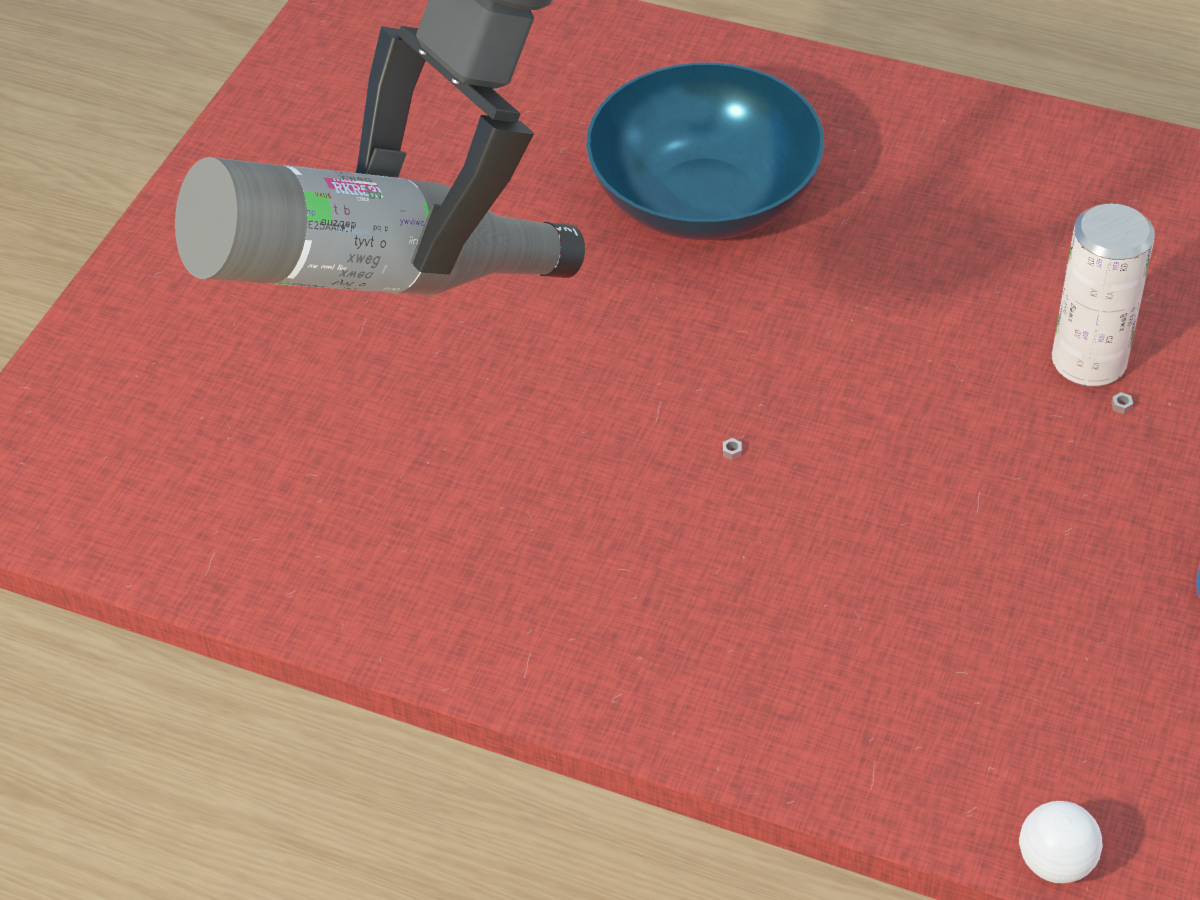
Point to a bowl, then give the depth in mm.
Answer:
(705, 149), 1759 mm

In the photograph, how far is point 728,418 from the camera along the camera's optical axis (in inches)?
62.37

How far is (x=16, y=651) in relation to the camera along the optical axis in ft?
8.609

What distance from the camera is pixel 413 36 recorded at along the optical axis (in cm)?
116.4

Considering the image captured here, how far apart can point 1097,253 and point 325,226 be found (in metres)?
0.599

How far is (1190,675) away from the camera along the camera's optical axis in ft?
4.694

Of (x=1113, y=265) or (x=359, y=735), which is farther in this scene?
(x=359, y=735)

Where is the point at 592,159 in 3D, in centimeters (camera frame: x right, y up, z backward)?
(-0.6, 21.7, -168.1)

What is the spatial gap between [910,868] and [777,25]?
84.90 inches

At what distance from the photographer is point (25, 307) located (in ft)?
9.809

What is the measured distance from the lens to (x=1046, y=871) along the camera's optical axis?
131.3cm

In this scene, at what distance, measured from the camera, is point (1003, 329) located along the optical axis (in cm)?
163.1

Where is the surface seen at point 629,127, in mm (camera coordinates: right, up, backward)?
(23, 250, -1746)

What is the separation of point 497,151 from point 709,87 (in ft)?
2.216

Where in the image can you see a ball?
(1061, 842)

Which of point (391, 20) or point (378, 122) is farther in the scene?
point (391, 20)

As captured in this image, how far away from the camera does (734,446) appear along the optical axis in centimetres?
156.5

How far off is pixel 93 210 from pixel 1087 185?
1.754 metres

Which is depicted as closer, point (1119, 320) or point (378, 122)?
point (378, 122)
